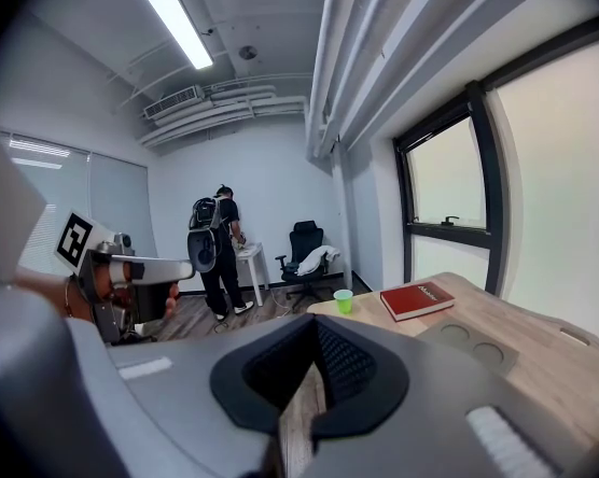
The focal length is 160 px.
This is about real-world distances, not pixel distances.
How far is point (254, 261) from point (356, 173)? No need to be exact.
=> Around 6 ft.
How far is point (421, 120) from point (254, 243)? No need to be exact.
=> Around 8 ft.
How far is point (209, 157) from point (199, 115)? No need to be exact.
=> Around 2 ft.
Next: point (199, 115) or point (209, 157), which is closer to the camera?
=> Point (199, 115) is the nearer one.
